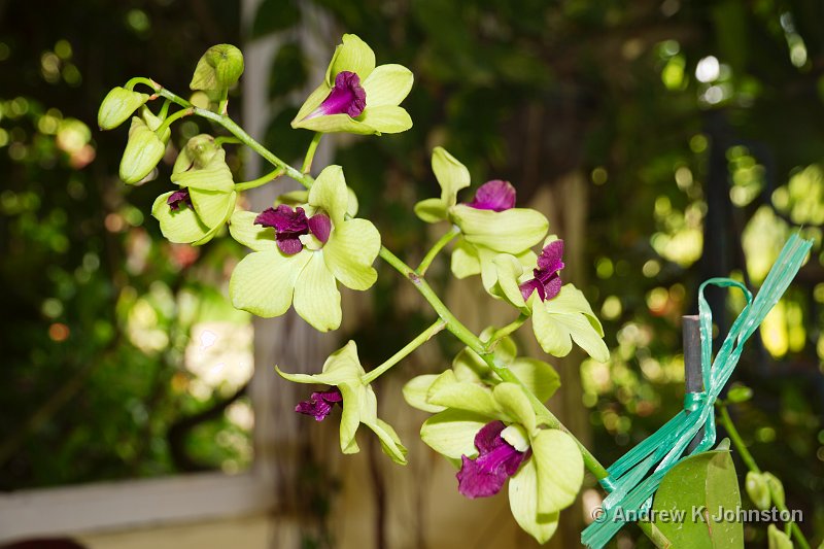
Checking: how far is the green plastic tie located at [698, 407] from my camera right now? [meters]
approximately 0.508 meters

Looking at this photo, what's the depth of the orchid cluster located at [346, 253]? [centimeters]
approximately 51.2 centimeters

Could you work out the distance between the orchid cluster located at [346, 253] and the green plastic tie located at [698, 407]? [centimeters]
approximately 15.8 centimeters

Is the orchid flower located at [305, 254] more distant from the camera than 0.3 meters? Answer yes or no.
yes

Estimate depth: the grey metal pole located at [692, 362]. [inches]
approximately 20.6 inches

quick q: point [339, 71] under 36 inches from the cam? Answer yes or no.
yes

